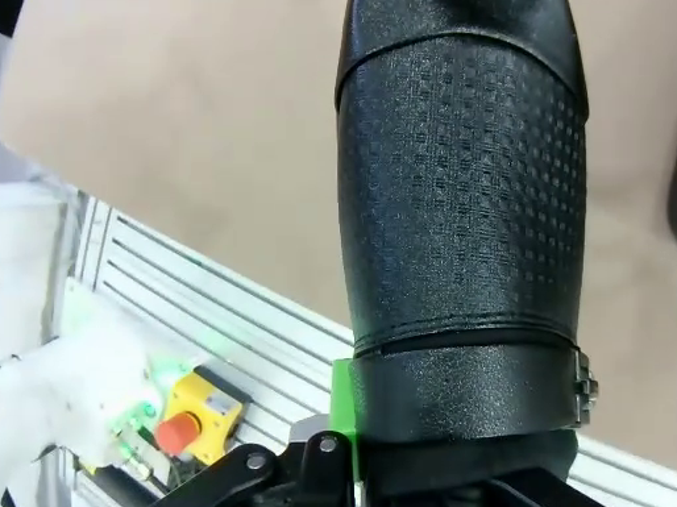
(1) Please identify which of pixel (x=65, y=59) and pixel (x=474, y=221) is nearest the camera.
Solution: Pixel (x=474, y=221)
(2) I'm trying to tell which is farther from the camera, pixel (x=646, y=398) or pixel (x=109, y=311).
Solution: Pixel (x=109, y=311)
(3) What's the distance to pixel (x=109, y=138) from the camera position? Round it. Don't use digits.
Solution: Thirty-seven centimetres
(4) Work out whether pixel (x=329, y=345) or pixel (x=169, y=232) is the more distant one.
Solution: Pixel (x=329, y=345)
(5) Compute the norm of the vector from pixel (x=169, y=232) to pixel (x=65, y=59). Round it. Don't use digits.
Solution: Twenty-two centimetres
(6) Tell me the distance between pixel (x=109, y=311) and pixel (x=109, y=138). Round it. Don't use digits.
Solution: Twenty-eight centimetres
